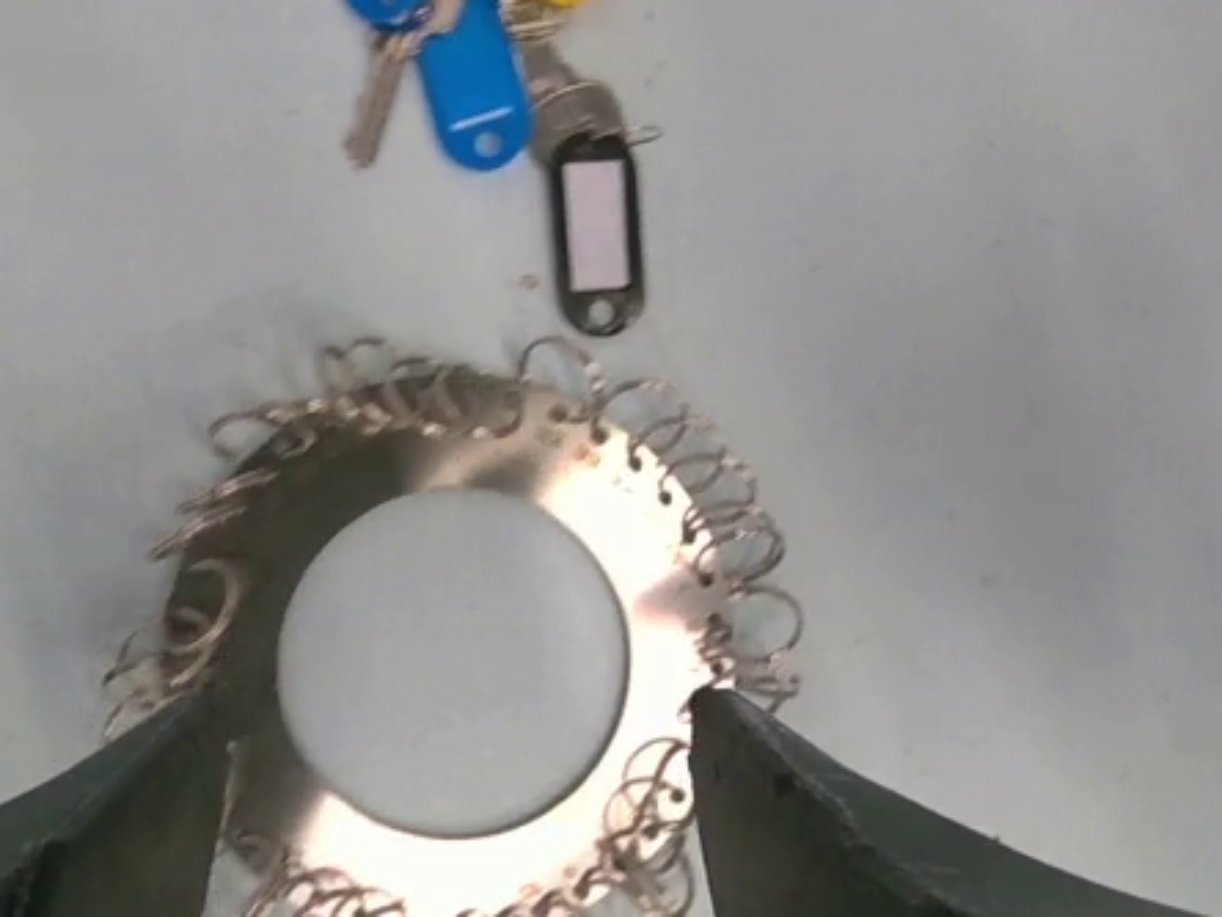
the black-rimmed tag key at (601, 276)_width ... 2.0cm
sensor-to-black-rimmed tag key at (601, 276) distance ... 26.0cm
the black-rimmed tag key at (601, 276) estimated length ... 4.7cm
